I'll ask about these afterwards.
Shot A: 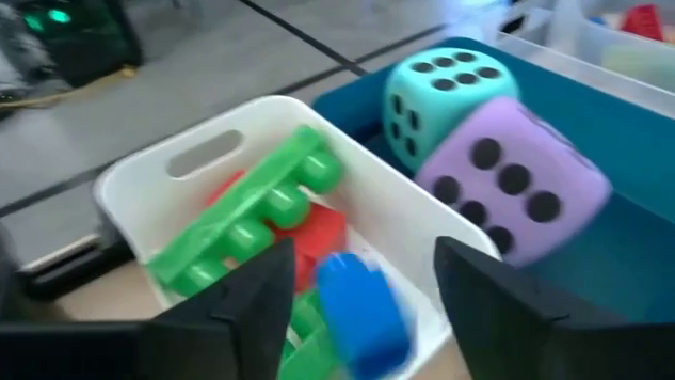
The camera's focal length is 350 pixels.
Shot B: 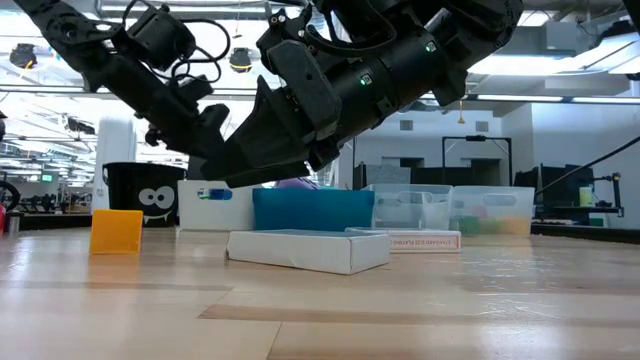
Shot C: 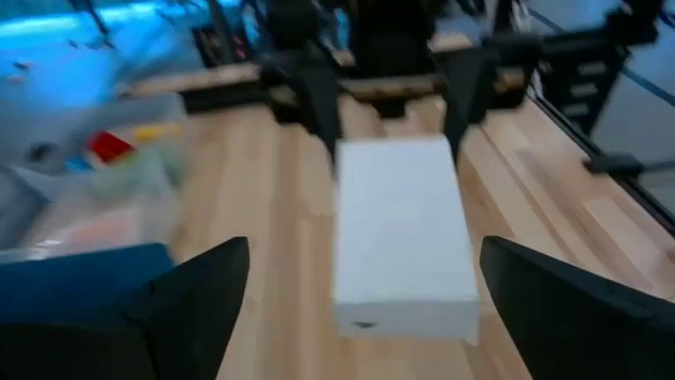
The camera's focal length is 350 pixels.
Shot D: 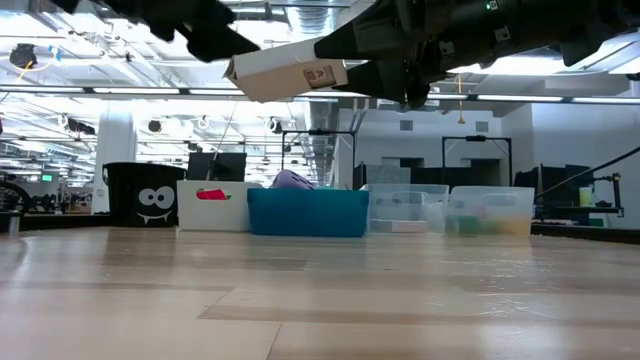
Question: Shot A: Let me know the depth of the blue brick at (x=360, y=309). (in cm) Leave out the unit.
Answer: 14.2

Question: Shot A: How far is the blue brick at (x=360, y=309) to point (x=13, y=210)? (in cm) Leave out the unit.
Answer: 195.3

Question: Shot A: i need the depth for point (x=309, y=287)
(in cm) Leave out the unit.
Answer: 20.4

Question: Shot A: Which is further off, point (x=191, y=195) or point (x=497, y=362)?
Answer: point (x=191, y=195)

